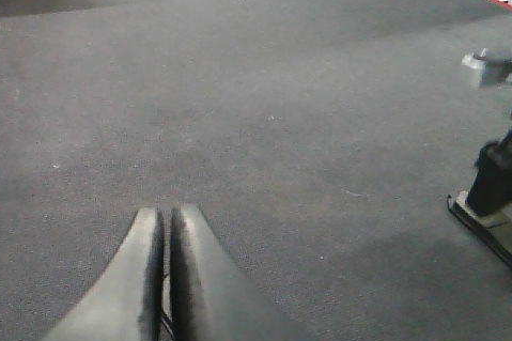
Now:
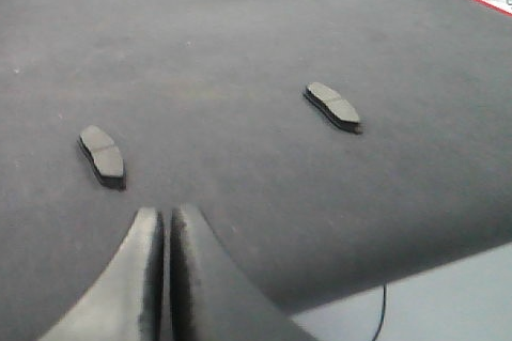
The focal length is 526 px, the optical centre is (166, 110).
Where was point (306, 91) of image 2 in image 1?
[453, 205]
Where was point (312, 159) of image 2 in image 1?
[498, 337]
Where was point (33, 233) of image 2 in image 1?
out of view
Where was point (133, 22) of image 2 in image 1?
[195, 86]
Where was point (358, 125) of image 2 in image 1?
out of view
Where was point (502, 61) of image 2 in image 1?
out of view
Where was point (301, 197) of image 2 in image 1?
out of view
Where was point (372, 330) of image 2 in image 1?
out of view
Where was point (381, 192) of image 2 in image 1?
out of view
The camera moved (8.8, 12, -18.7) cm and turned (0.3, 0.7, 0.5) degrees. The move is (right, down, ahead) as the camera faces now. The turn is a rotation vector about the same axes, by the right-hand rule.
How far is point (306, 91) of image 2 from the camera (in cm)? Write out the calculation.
Same point in image 1: (453, 205)
Lens distortion: small
Corrected for the turn = (453, 205) rotated by (-0.3, -0.7, -0.5) degrees = (446, 205)
Parallax in x = 446 - 306 = 140 px
Pixels from centre = 446 - 166 = 280 px
Depth = (focal length · move right - pixels from centre · move ahead) / parallax = (526 · 8.8 - 280 · (-18.7)) / 140 = (4628.8 - (-5236)) / 140 = 9864.8 / 140 = 70.5 cm
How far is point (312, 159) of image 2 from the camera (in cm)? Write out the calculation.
Same point in image 1: (498, 337)
Lens distortion: small
Corrected for the turn = (498, 337) rotated by (-0.3, -0.7, -0.5) degrees = (492, 336)
Parallax in x = 492 - 312 = 180 px
Pixels from centre = 492 - 166 = 326 px
Depth = (focal length · move right - pixels from centre · move ahead) / parallax = (526 · 8.8 - 326 · (-18.7)) / 180 = (4628.8 - (-6096.2)) / 180 = 10725 / 180 = 59.6 cm
